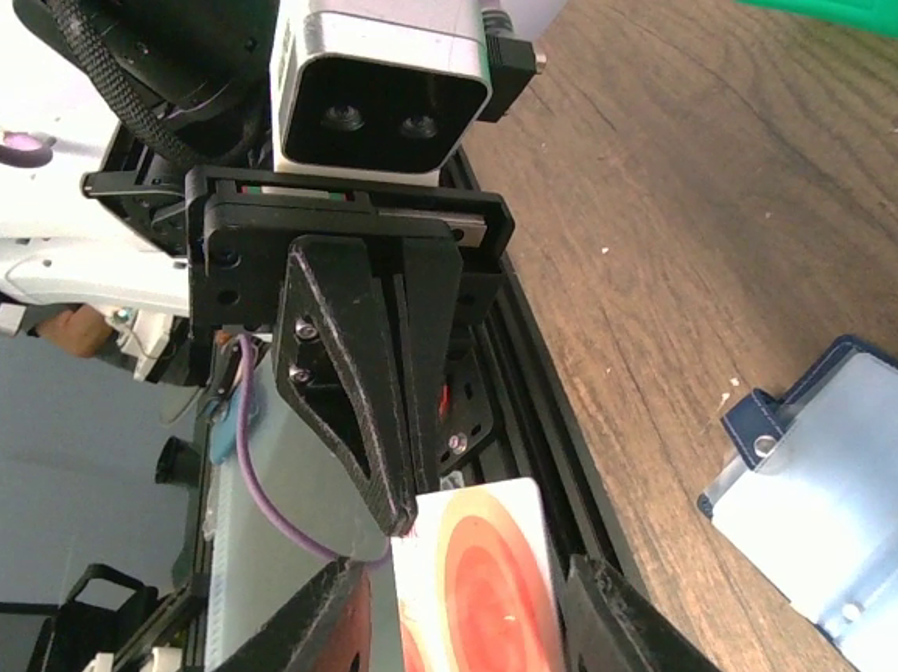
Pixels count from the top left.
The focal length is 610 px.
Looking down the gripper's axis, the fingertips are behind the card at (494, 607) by 1.4 centimetres.
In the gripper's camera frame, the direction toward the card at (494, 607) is down.
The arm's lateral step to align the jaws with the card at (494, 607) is 0.5 centimetres to the right.
